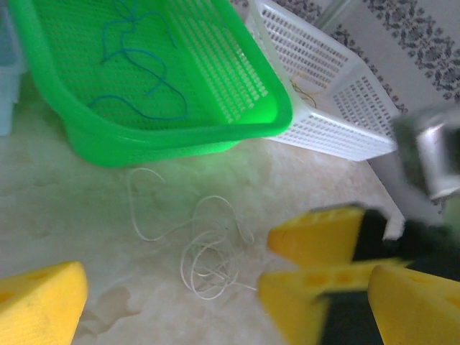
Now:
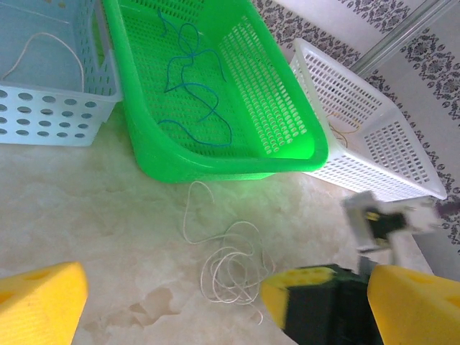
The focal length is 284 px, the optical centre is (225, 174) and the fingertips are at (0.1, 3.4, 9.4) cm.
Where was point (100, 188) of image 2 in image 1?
[28, 183]
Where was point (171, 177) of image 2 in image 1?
[117, 160]
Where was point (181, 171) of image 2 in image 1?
[128, 153]
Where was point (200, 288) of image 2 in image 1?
[164, 280]
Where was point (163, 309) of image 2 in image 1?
[120, 311]
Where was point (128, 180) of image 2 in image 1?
[63, 170]
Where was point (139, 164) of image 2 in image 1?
[76, 150]
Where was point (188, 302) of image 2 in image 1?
[150, 298]
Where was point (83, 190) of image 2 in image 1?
[5, 189]
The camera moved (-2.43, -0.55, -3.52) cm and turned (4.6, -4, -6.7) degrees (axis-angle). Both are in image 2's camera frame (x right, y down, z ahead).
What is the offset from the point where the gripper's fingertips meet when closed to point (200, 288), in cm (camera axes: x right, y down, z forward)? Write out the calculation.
Same point in image 1: (164, 280)
Lens distortion: small
Without the rotation = (164, 280) rotated by (-4.6, 4, 6.7) degrees = (169, 298)
Disparity in x = 169 - 200 = -31 px
Pixels from centre = 169 - 225 = -56 px
Depth = (focal length · move right - pixels from centre · move ahead) / disparity = (284 · (-2.43) - (-56) · (-3.52)) / (-31) = (-690.12 - 197.12) / (-31) = -887.24 / (-31) = 28.6 cm
Right of the camera = (x - centre x) · depth / focal length = (200 - 225) · 28.6 / 284 = -2.5 cm
Down from the camera = (y - centre y) · depth / focal length = (288 - 174) · 28.6 / 284 = 11.5 cm
Offset = (right, down, depth) - fingertips = (-2.5, 11.5, 28.6) - (0.1, 3.4, 9.4) = (-2.6, 8.1, 19.2) cm
Between the fingers? no
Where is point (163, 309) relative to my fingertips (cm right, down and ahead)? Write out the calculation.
Same point in image 1: (120, 311)
Lens distortion: small
Without the rotation = (120, 311) rotated by (-4.6, 4, 6.7) degrees = (122, 324)
Disparity in x = 122 - 163 = -41 px
Pixels from centre = 122 - 225 = -103 px
Depth = (focal length · move right - pixels from centre · move ahead) / disparity = (284 · (-2.43) - (-103) · (-3.52)) / (-41) = (-690.12 - 362.56) / (-41) = -1052.68 / (-41) = 25.7 cm
Right of the camera = (x - centre x) · depth / focal length = (163 - 225) · 25.7 / 284 = -5.6 cm
Down from the camera = (y - centre y) · depth / focal length = (309 - 174) · 25.7 / 284 = 12.2 cm
Offset = (right, down, depth) - fingertips = (-5.6, 12.2, 25.7) - (0.1, 3.4, 9.4) = (-5.7, 8.8, 16.3) cm
Between the fingers? no
